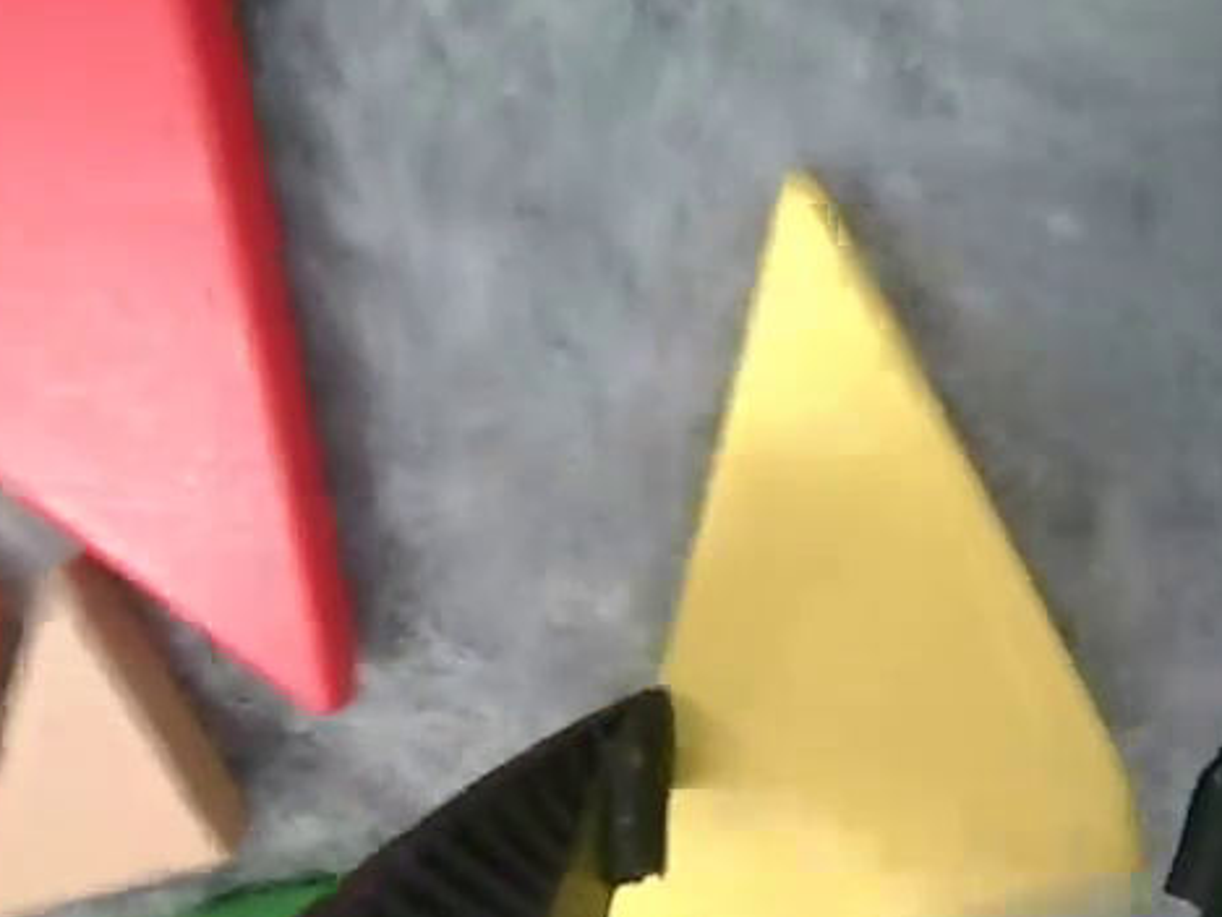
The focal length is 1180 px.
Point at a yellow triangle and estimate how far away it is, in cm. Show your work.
Location: (902, 774)
Opposite edges: (683, 594), (1078, 681)
Apparent span = √((1078 - 683)² + (681 - 594)²) = 404 px
Real span ≈ 3.8 cm
Depth = focal length · real span / apparent span = 1180 · 3.8 / 404 = 11.1 cm
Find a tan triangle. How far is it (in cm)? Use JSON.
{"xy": [105, 792], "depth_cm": 11.7}
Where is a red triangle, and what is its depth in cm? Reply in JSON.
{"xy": [90, 327], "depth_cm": 10.1}
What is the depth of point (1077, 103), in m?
0.10
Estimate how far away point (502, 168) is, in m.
0.10
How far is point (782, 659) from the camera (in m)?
0.12
